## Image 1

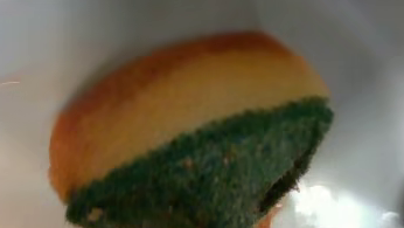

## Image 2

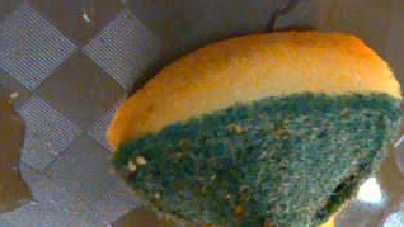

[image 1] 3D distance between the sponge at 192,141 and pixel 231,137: 0.3 inches
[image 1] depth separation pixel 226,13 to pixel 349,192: 1.1 inches
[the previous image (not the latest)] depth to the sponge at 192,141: 3.1 inches
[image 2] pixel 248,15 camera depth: 3.7 inches
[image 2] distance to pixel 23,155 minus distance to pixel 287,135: 0.8 inches
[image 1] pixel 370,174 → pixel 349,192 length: 0.4 inches
